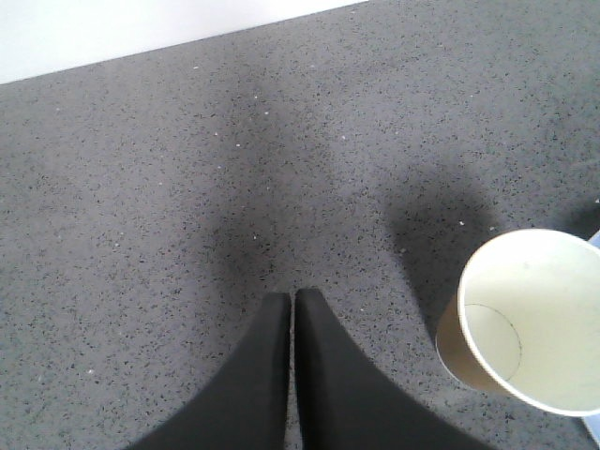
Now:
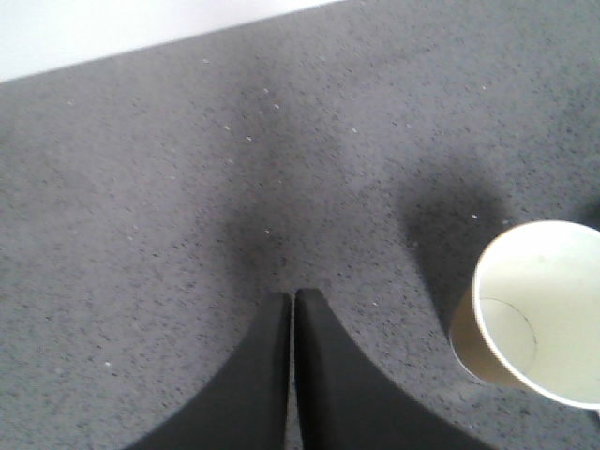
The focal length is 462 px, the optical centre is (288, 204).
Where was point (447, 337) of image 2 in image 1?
[433, 343]
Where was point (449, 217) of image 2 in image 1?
[436, 224]
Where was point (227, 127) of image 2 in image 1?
[216, 134]
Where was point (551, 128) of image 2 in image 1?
[538, 137]
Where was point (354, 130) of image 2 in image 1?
[344, 137]
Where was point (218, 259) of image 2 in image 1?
[205, 265]
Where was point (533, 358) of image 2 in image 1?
[520, 366]
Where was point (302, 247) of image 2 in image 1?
[289, 254]
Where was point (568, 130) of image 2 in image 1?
[554, 139]
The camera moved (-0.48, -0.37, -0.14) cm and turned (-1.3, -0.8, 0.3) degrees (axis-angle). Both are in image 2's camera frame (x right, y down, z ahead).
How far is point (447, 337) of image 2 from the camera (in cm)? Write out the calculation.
Same point in image 1: (433, 343)
Lens distortion: small
With the camera's turn undone = (433, 343) rotated by (1.3, 0.8, -0.3) degrees = (440, 331)
Disparity in x = 440 - 447 = -7 px, too small to triangulate
Depth: about 34.4 cm
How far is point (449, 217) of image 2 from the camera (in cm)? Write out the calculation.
Same point in image 1: (436, 224)
Lens distortion: small
With the camera's turn undone = (436, 224) rotated by (1.3, 0.8, -0.3) degrees = (443, 213)
Disparity in x = 443 - 449 = -6 px, too small to triangulate
Depth: about 38.1 cm
